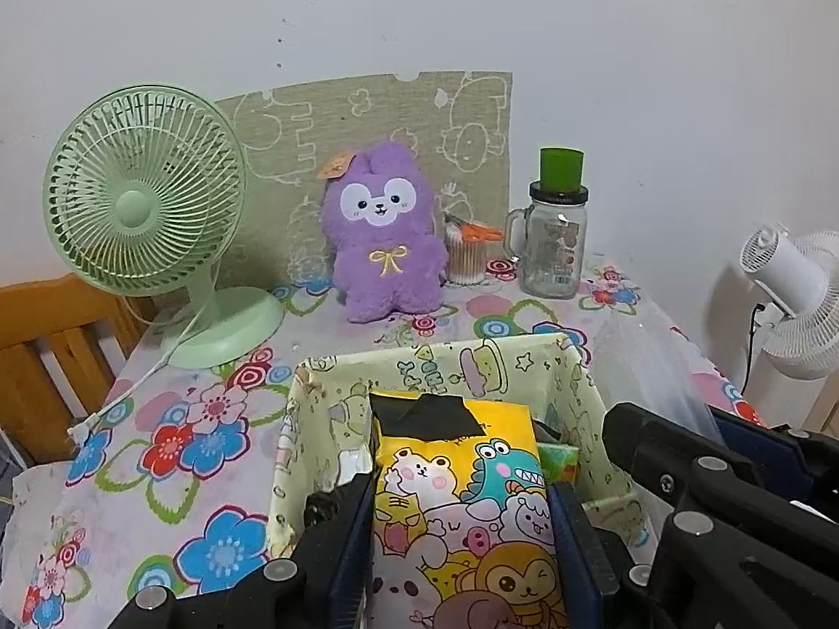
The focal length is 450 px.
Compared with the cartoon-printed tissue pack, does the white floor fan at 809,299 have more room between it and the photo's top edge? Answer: no
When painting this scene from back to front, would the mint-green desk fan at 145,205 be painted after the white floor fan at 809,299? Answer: yes
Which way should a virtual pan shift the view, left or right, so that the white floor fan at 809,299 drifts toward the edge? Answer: left
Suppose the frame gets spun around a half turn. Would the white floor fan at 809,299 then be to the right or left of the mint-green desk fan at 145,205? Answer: left
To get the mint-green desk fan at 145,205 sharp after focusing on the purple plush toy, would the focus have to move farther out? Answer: no
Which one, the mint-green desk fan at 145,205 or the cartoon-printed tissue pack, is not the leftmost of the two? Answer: the cartoon-printed tissue pack
